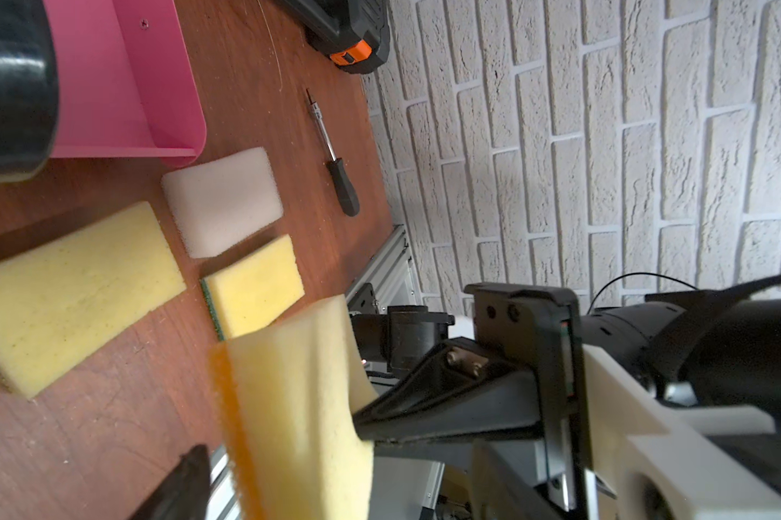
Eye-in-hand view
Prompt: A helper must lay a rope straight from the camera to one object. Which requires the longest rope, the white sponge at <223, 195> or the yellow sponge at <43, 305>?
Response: the white sponge

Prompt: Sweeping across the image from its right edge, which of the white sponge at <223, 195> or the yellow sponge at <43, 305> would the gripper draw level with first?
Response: the white sponge

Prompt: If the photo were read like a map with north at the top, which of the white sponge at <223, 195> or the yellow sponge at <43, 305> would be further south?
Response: the yellow sponge

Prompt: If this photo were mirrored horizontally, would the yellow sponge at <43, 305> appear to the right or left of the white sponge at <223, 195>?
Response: right

